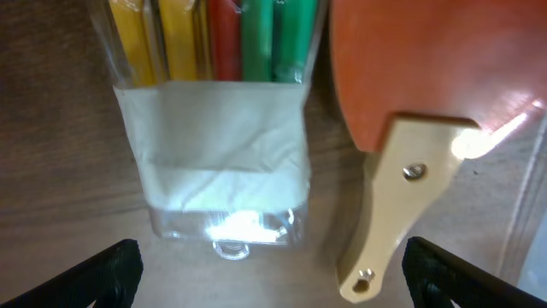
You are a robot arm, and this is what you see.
Question: Is the wooden handle at (408,172) located at the right of the gripper, in this picture? True or false?
Answer: True.

Question: Range to the wooden handle at (408,172) in centimetres?
Answer: 11.8 cm.

